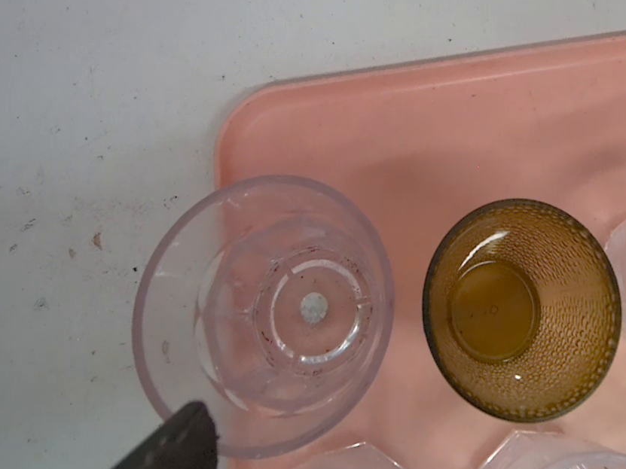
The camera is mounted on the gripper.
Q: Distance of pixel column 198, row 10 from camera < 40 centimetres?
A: Yes.
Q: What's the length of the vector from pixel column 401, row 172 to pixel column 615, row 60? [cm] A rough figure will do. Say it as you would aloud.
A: Fourteen centimetres.
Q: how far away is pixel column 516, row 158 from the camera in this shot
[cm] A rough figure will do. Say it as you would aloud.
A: Twenty-six centimetres.
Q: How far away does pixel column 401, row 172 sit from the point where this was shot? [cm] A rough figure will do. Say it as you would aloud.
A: Twenty-seven centimetres.
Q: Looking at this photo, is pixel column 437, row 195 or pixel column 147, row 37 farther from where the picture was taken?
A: Pixel column 147, row 37.
